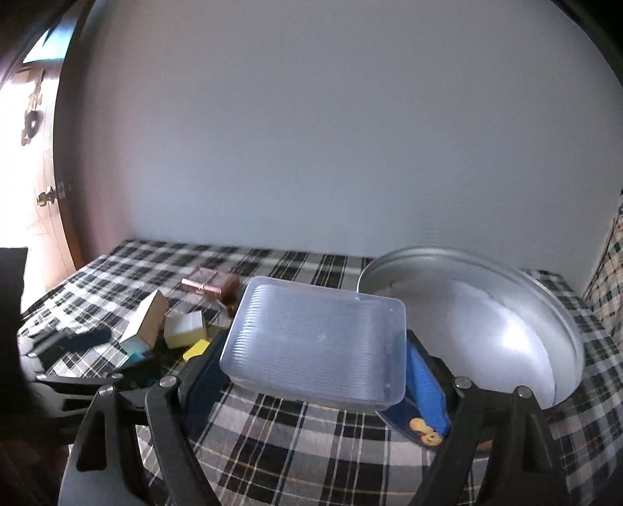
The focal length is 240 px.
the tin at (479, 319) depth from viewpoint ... 25.1 cm
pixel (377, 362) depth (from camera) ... 10.0 cm
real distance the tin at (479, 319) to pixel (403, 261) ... 13.3 cm
